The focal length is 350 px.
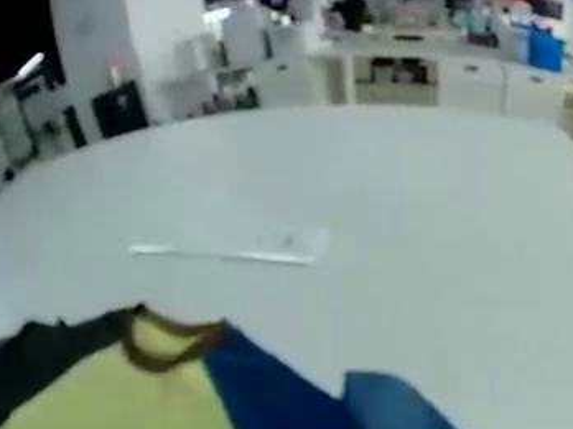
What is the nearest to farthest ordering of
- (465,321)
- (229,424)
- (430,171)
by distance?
(229,424) < (465,321) < (430,171)

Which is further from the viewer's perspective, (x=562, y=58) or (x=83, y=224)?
(x=562, y=58)

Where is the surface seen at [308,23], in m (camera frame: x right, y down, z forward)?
(0.081, -1.330, 2.127)

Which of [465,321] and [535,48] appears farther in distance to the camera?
[535,48]

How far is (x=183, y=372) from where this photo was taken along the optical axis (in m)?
0.276

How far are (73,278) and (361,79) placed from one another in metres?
4.808

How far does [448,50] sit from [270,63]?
1238mm

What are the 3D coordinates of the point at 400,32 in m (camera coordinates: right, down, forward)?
(1.491, -2.815, 4.446)

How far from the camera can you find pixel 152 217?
55.0 centimetres

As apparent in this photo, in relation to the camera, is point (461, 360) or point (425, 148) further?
point (425, 148)

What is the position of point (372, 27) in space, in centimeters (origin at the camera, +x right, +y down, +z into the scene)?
(113.5, -298.3, 469.3)

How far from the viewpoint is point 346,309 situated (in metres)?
0.306

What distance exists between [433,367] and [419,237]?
173 millimetres

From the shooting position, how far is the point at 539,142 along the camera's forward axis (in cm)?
58.1

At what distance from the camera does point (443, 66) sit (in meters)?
1.833

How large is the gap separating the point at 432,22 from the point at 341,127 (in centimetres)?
549.2

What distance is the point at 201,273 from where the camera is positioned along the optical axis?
39.7 cm

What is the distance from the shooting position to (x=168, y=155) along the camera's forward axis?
2.680 ft

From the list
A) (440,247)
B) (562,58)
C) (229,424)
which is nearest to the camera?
(229,424)

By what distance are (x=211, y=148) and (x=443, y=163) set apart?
0.495 metres

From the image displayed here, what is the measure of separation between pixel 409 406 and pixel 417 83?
16.379 ft

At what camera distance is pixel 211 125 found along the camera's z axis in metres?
0.951

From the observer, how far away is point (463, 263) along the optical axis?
1.068 ft
